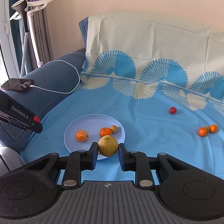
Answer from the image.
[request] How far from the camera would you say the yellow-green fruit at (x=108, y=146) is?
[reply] 12.5 centimetres.
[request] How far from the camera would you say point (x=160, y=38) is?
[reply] 56.6 centimetres.
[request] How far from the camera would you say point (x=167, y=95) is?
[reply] 59.6 centimetres.
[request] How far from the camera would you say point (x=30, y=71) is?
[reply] 82.1 centimetres.
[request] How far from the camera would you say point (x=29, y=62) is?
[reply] 78.4 centimetres.
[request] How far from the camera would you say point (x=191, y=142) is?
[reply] 38.4 centimetres.
